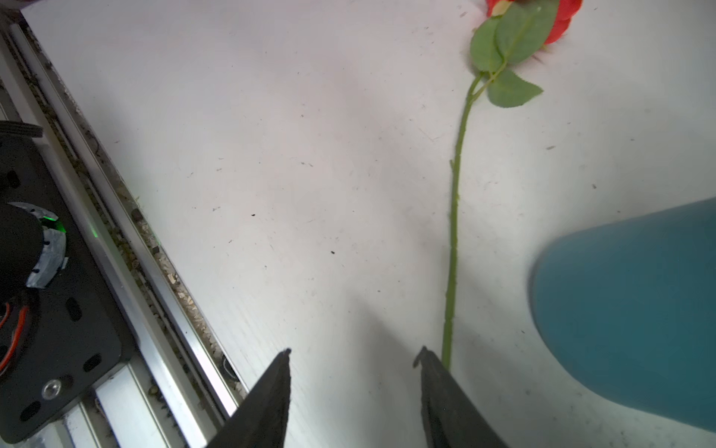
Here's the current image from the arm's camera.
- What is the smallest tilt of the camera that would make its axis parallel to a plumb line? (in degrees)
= 18
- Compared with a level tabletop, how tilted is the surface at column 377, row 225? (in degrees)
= 0
